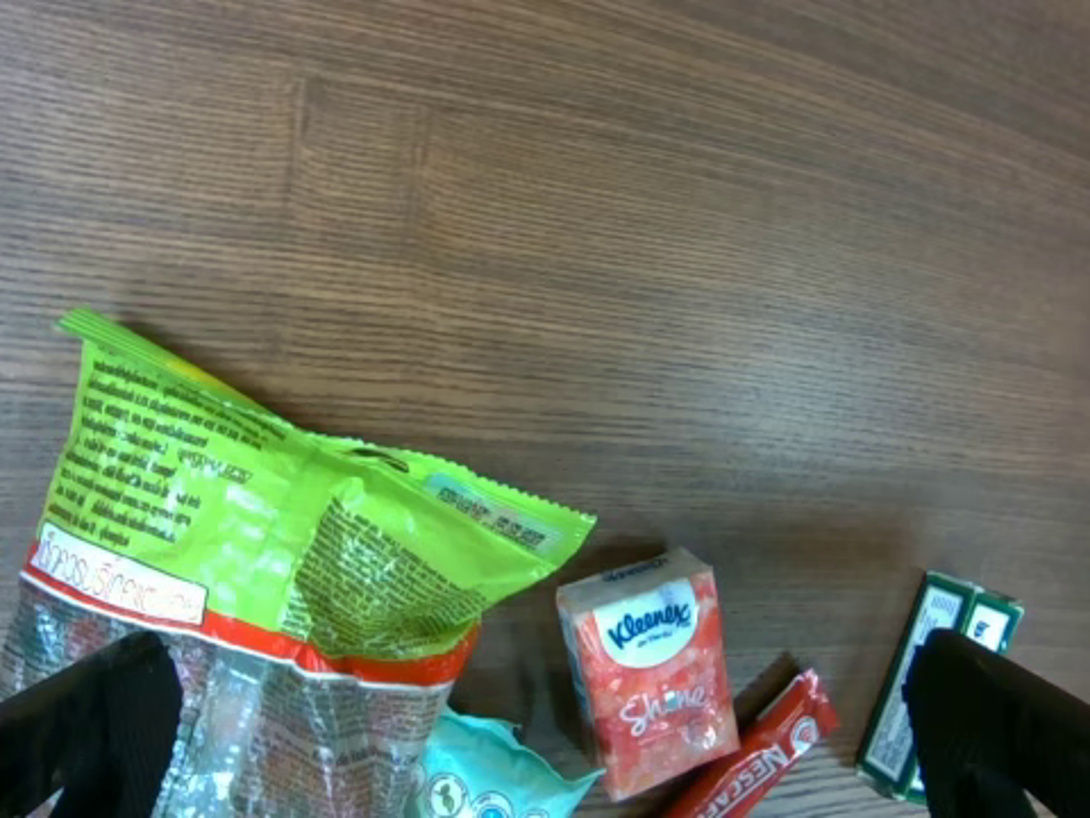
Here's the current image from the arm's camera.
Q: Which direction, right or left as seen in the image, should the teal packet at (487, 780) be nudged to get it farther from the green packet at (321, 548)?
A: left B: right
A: B
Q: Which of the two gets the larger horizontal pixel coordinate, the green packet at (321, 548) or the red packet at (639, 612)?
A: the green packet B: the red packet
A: B
